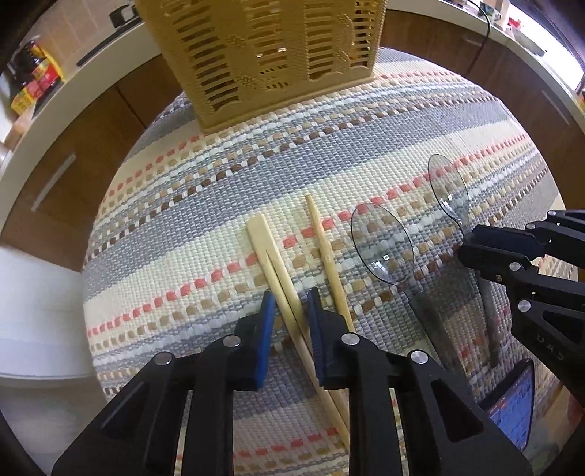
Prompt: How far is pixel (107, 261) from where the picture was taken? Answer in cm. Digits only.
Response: 14.9

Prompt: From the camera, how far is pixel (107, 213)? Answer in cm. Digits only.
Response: 16.3

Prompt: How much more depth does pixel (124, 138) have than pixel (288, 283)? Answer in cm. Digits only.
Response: 9.8

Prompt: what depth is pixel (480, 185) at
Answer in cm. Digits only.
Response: 14.0

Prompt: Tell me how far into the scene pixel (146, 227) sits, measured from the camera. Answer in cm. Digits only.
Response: 15.3

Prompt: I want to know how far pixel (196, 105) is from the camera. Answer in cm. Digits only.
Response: 14.4

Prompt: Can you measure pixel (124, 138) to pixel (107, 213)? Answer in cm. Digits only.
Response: 15.1

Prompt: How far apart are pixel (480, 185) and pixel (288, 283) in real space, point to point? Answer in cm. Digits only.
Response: 18.2

